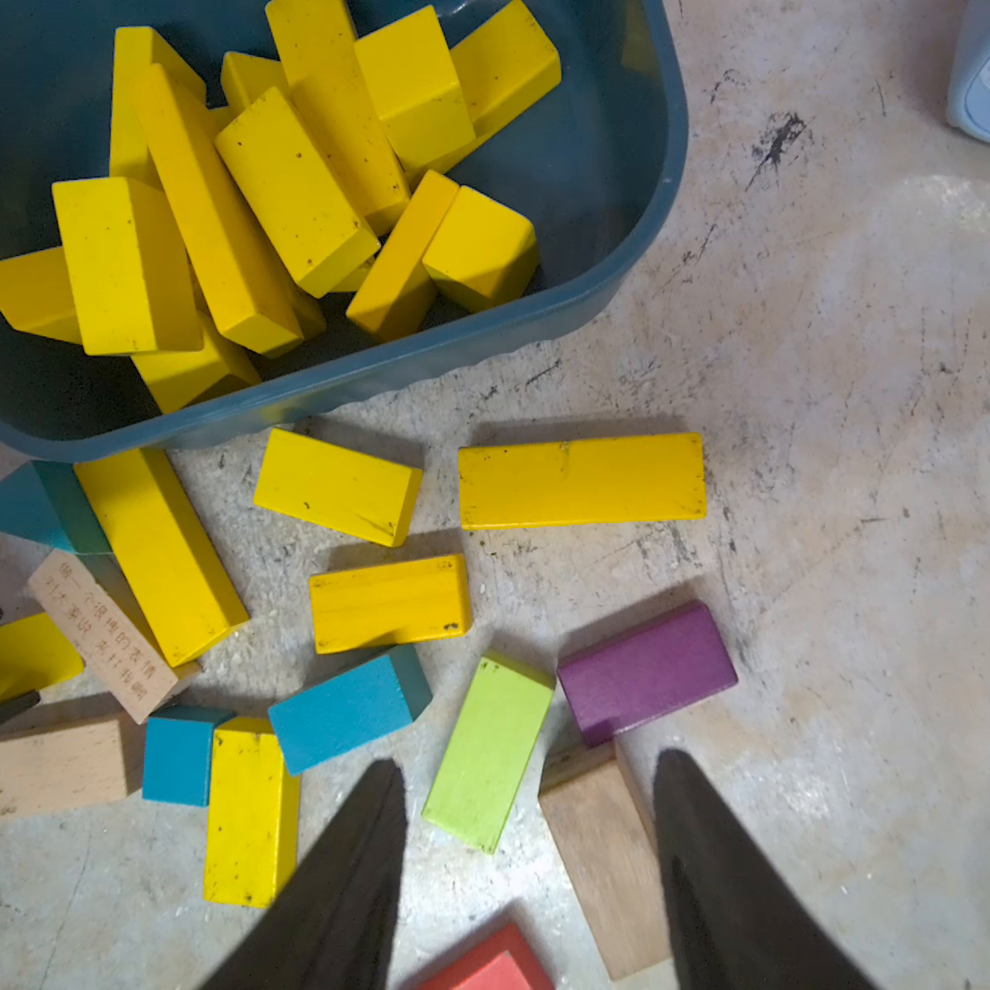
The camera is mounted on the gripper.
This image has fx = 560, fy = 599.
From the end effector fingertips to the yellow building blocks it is 19.0 centimetres.
